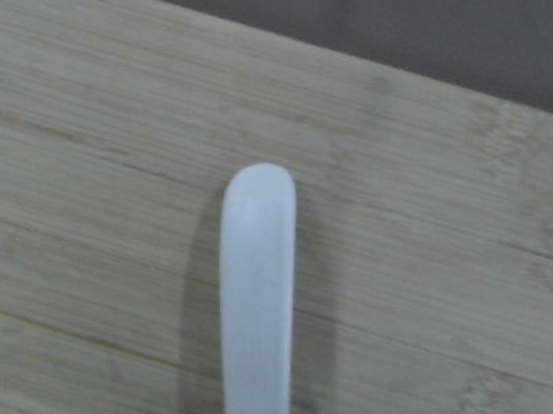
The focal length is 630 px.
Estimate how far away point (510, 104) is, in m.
0.156
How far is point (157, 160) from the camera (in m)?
0.158
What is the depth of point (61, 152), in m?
0.158
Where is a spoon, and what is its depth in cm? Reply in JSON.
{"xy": [257, 305], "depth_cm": 14.6}
